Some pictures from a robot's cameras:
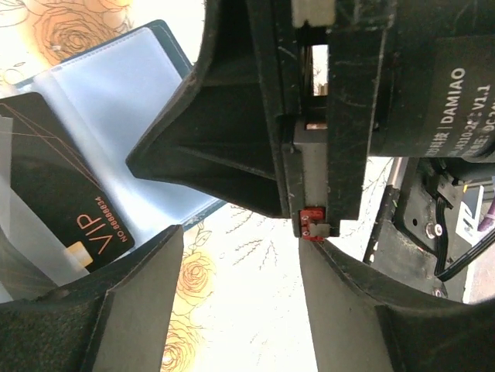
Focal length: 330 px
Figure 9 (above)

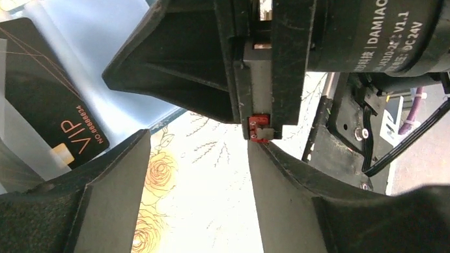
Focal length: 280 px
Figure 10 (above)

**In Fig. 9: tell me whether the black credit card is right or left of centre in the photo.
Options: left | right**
left

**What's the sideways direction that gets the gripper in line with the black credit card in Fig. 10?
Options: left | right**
left

